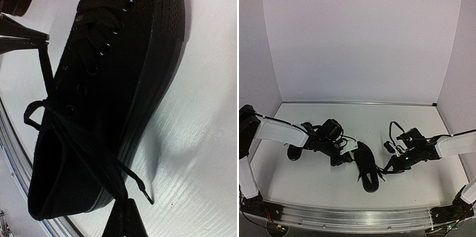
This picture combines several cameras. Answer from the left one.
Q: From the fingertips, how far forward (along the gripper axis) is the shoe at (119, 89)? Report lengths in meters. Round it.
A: About 0.04 m
